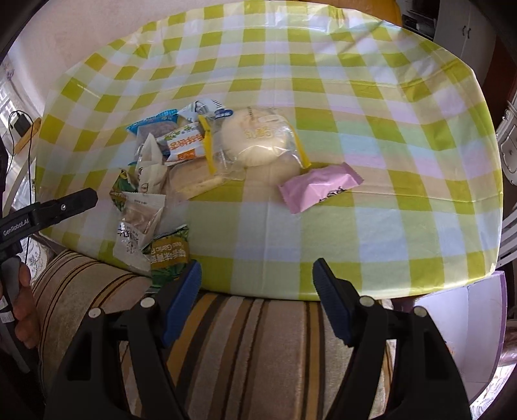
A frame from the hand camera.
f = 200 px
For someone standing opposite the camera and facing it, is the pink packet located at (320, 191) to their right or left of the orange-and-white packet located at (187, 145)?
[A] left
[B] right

[A]

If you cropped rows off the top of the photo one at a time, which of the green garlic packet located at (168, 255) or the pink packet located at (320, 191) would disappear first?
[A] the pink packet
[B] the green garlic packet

[A]

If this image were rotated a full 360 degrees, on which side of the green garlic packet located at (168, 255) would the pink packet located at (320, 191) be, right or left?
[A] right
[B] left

[A]

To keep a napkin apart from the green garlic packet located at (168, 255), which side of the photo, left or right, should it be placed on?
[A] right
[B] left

[A]

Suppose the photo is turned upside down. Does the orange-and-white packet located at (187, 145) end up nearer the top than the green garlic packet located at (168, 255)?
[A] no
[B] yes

[A]

